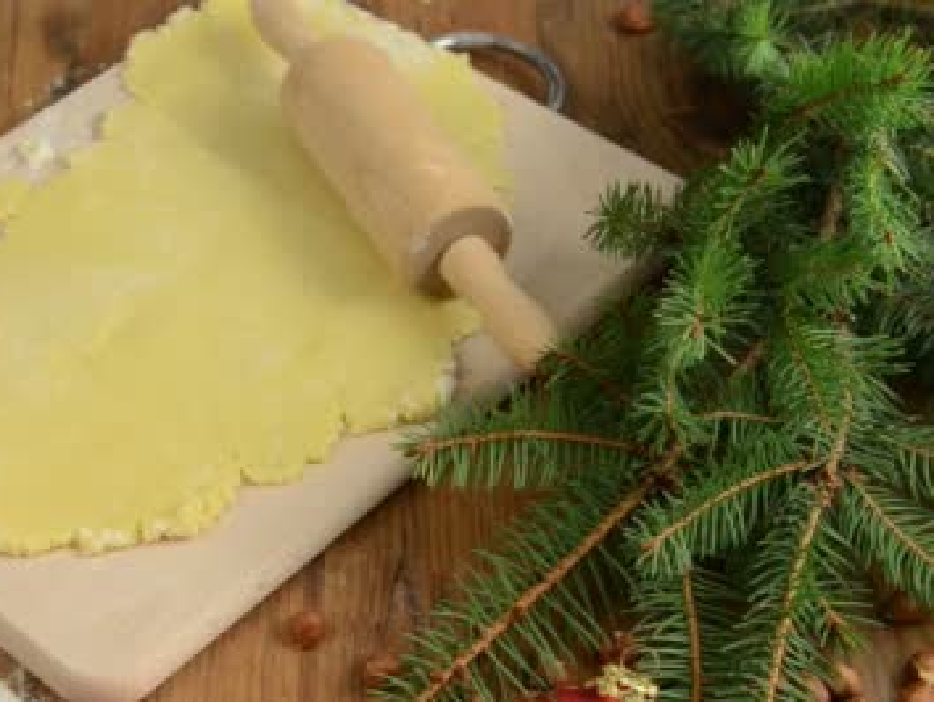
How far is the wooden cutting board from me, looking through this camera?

32.6 inches

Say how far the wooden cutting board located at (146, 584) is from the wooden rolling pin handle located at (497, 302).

6.2 inches

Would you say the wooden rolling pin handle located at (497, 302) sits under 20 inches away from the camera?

Nope

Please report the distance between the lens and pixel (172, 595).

32.4 inches

